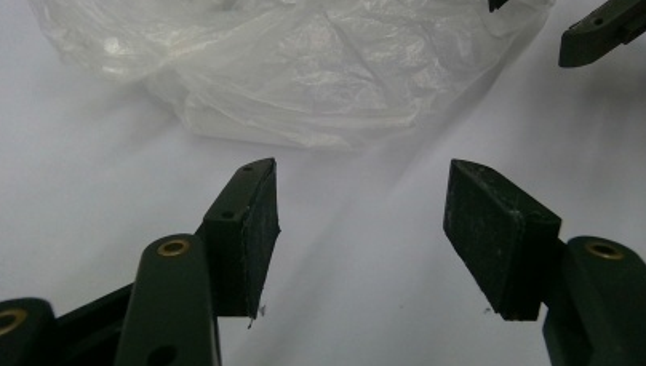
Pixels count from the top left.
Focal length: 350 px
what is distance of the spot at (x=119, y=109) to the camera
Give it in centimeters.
Depth: 18.7 cm.

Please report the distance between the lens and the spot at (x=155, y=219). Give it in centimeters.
16.4 cm or so.

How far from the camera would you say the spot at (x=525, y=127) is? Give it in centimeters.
It's roughly 22.4 cm from the lens.

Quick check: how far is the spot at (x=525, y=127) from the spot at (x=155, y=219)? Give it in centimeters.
It's about 22.6 cm.

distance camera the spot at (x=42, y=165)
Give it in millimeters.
Its depth is about 168 mm.

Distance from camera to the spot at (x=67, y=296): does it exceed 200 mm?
no

